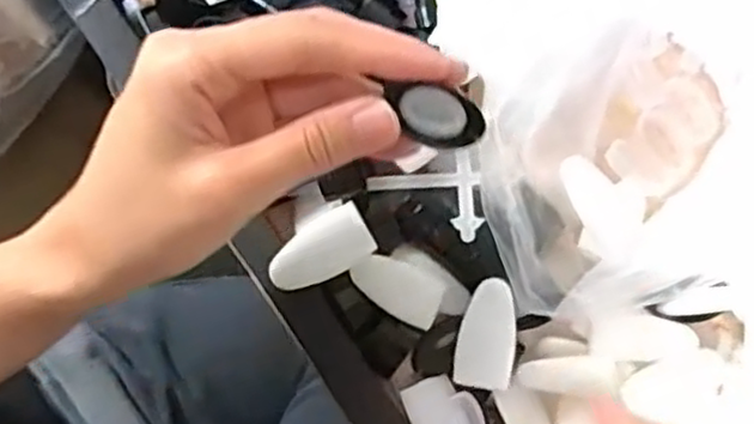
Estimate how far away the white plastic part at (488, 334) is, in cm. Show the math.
Edge pixels: (497, 277), (478, 388)
Real size ≈ 4.8 cm
Size in pixels = √((497 - 478)² + (388 - 277)²) = 113 px
Focal length ≈ 800 px
Distance = focal length × real size / size in pixels = 800 × 4.8 / 113 = 34.0 cm
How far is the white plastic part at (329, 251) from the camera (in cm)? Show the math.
Edge pixels: (270, 277), (366, 225)
Real size ≈ 4.7 cm
Size in pixels = √((366 - 270)² + (277 - 225)²) = 109 px
Distance = focal length × real size / size in pixels = 800 × 4.7 / 109 = 34.5 cm
